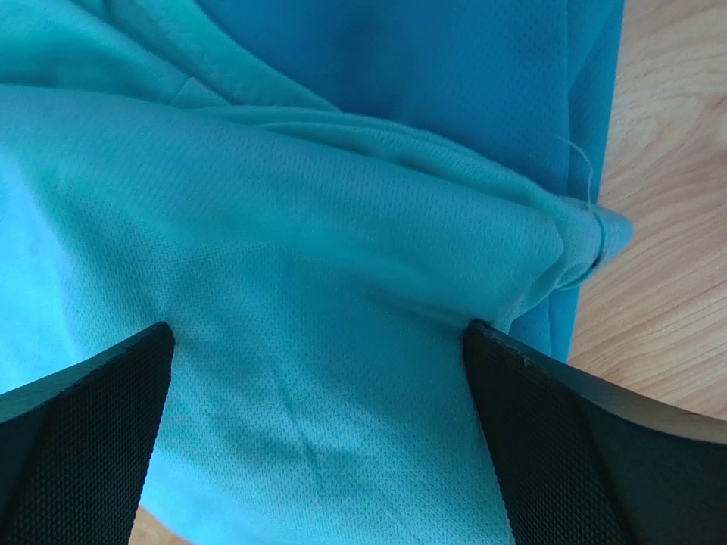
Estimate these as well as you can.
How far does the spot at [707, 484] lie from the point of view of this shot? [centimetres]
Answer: It's about 5.9 centimetres away.
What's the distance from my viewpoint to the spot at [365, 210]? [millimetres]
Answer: Roughly 131 millimetres from the viewpoint.
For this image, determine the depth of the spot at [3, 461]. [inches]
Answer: It's 2.6 inches away.
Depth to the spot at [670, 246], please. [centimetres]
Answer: Around 16.2 centimetres.
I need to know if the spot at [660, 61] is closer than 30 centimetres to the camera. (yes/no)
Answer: Yes.
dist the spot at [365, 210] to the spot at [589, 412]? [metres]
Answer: I'd say 0.072 metres.
